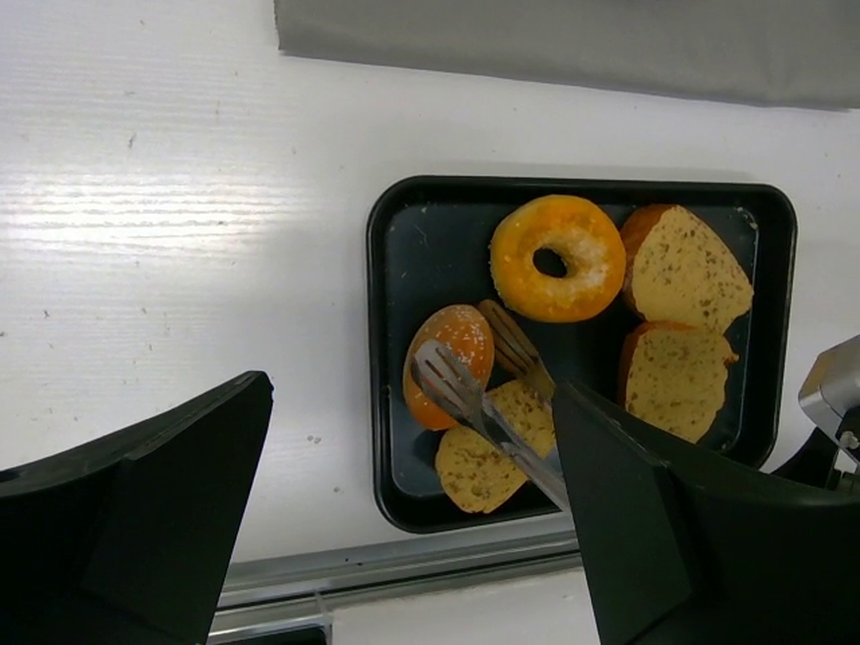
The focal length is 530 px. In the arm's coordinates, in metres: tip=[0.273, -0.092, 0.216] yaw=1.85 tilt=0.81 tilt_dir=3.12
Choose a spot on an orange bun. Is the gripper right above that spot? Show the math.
Orange bun: pixel (458, 325)
Spot straight below the gripper: (330, 316)
Error right in the image ≈ 0.077 m
Error up in the image ≈ -0.004 m
Image right, in the arm's axes = (cos(yaw), sin(yaw)) = (cos(1.85), sin(1.85)) = (-0.276, 0.961)
Image up, in the arm's axes = (-sin(yaw), cos(yaw)) = (-0.961, -0.276)
Move = error right × image right + error up × image up = 0.077 × (-0.276, 0.961) + (-0.004) × (-0.961, -0.276) = (-0.017, 0.075) m
Goal = tip + move = (0.273, -0.092) + (-0.017, 0.075) = (0.256, -0.017) m
Length of the move = √((-0.017)² + 0.075²) = 0.077 m
Lined up (within 0.02 m)? 0.077 ≥ 0.02, so no
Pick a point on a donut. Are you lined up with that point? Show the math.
Donut: pixel (566, 225)
Spot straight below the gripper: (330, 316)
Error right in the image ≈ 0.146 m
Error up in the image ≈ 0.060 m
Image right, in the arm's axes = (cos(yaw), sin(yaw)) = (cos(1.85), sin(1.85)) = (-0.276, 0.961)
Image up, in the arm's axes = (-sin(yaw), cos(yaw)) = (-0.961, -0.276)
Move = error right × image right + error up × image up = 0.146 × (-0.276, 0.961) + 0.060 × (-0.961, -0.276) = (-0.098, 0.124) m
Goal = tip + move = (0.273, -0.092) + (-0.098, 0.124) = (0.175, 0.032) m
Length of the move = √((-0.098)² + 0.124²) = 0.158 m
Lined up (within 0.02 m)? 0.158 ≥ 0.02, so no
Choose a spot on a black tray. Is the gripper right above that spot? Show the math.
Black tray: pixel (432, 225)
Spot straight below the gripper: (330, 316)
Error right in the image ≈ 0.068 m
Error up in the image ≈ 0.060 m
Image right, in the arm's axes = (cos(yaw), sin(yaw)) = (cos(1.85), sin(1.85)) = (-0.276, 0.961)
Image up, in the arm's axes = (-sin(yaw), cos(yaw)) = (-0.961, -0.276)
Move = error right × image right + error up × image up = 0.068 × (-0.276, 0.961) + 0.060 × (-0.961, -0.276) = (-0.076, 0.049) m
Goal = tip + move = (0.273, -0.092) + (-0.076, 0.049) = (0.197, -0.043) m
Length of the move = √((-0.076)² + 0.049²) = 0.090 m
Lined up (within 0.02 m)? 0.090 ≥ 0.02, so no
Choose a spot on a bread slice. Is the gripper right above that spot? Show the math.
Bread slice: pixel (685, 278)
Spot straight below the gripper: (330, 316)
Error right in the image ≈ 0.255 m
Error up in the image ≈ 0.025 m
Image right, in the arm's axes = (cos(yaw), sin(yaw)) = (cos(1.85), sin(1.85)) = (-0.276, 0.961)
Image up, in the arm's axes = (-sin(yaw), cos(yaw)) = (-0.961, -0.276)
Move = error right × image right + error up × image up = 0.255 × (-0.276, 0.961) + 0.025 × (-0.961, -0.276) = (-0.094, 0.238) m
Goal = tip + move = (0.273, -0.092) + (-0.094, 0.238) = (0.179, 0.146) m
Length of the move = √((-0.094)² + 0.238²) = 0.256 m
Lined up (within 0.02 m)? 0.256 ≥ 0.02, so no
